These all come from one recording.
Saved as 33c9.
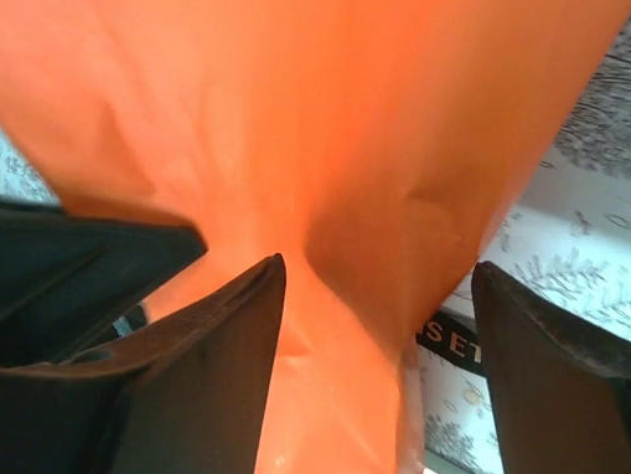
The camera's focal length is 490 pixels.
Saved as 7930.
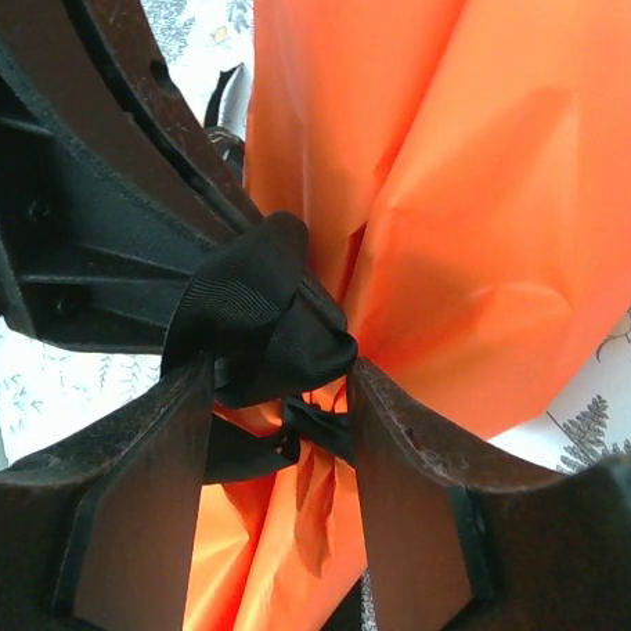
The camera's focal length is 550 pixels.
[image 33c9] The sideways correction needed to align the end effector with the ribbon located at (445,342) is one inch right.
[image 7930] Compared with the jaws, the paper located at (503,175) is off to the right.
